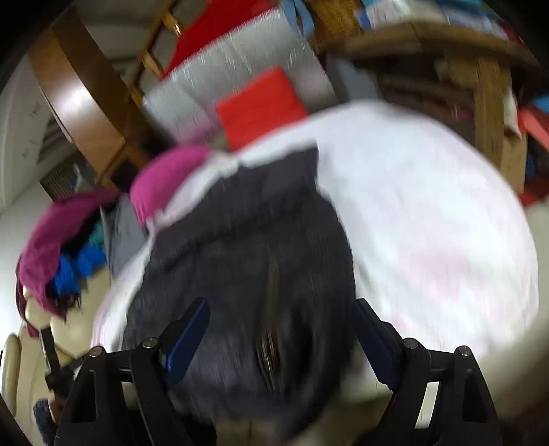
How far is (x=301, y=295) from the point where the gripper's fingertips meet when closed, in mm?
81

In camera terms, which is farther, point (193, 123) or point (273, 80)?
point (193, 123)

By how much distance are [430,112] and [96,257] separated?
156.2 cm

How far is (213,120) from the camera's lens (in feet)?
3.247

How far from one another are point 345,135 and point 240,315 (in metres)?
0.474

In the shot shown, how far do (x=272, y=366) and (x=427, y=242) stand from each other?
0.213m

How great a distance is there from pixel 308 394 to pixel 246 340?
9.0cm

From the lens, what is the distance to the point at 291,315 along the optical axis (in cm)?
19.7

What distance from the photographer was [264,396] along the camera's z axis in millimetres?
176

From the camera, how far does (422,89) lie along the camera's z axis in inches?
18.61

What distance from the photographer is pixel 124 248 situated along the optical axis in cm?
75.5

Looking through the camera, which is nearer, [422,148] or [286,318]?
[286,318]

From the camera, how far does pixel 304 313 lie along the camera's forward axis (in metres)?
0.193

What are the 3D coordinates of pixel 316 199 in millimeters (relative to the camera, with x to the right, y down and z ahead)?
(56, -61, 295)

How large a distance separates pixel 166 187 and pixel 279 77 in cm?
71.1

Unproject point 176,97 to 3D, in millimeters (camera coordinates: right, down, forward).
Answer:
(-552, -790, 857)

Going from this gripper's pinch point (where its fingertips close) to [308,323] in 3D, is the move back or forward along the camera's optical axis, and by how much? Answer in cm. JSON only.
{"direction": "forward", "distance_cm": 5.8}

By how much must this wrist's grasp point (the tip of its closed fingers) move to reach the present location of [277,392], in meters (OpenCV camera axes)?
(-0.001, 0.113, 0.041)

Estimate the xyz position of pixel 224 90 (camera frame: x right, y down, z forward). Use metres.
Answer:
(-0.274, -0.781, 0.864)

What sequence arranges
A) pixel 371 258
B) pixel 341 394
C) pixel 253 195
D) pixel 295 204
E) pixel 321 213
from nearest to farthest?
pixel 341 394 < pixel 371 258 < pixel 321 213 < pixel 295 204 < pixel 253 195

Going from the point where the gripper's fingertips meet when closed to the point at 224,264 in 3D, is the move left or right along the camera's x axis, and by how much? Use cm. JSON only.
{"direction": "left", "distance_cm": 8.2}

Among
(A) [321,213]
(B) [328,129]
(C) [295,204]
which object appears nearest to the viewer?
(A) [321,213]

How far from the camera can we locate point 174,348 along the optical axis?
6.8cm

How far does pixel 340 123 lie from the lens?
21.25 inches

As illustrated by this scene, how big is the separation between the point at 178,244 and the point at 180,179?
444 millimetres

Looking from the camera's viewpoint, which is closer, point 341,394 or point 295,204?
point 341,394

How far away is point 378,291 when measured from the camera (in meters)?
0.196
